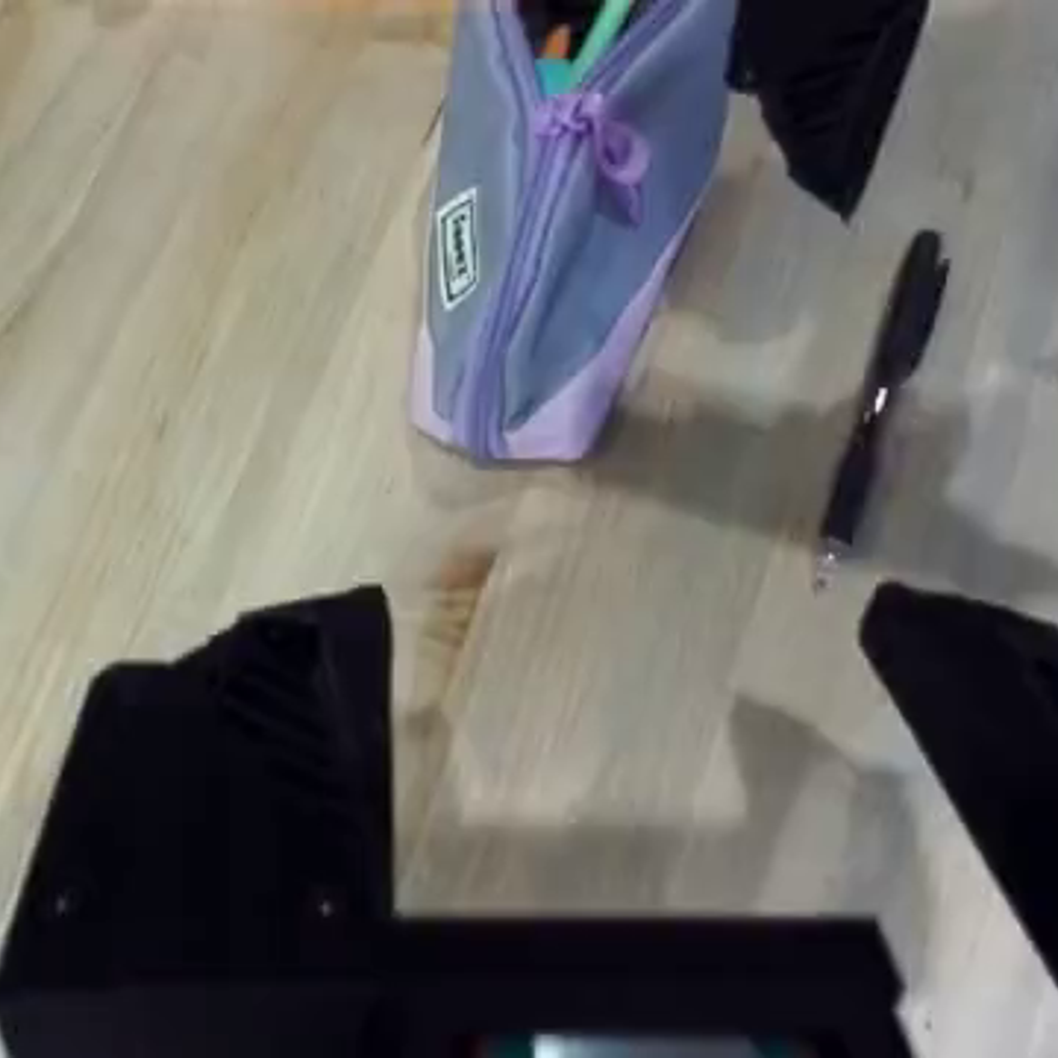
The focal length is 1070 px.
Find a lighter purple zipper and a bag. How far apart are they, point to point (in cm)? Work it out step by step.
Lighter purple zipper: pixel (483, 392), depth: about 36.2 cm
Bag: pixel (580, 166), depth: about 33.5 cm
Offset in the image plane: about 7.3 cm
Depth offset = 36.2 - 33.5 = 2.7 cm
Straight-line distance = sqrt(offset in the image plane^2 + depth offset^2) = sqrt(7.3^2 + 2.7^2) = 7.8 cm
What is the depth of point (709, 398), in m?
0.400
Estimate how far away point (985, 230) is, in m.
0.402
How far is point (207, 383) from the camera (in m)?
0.436
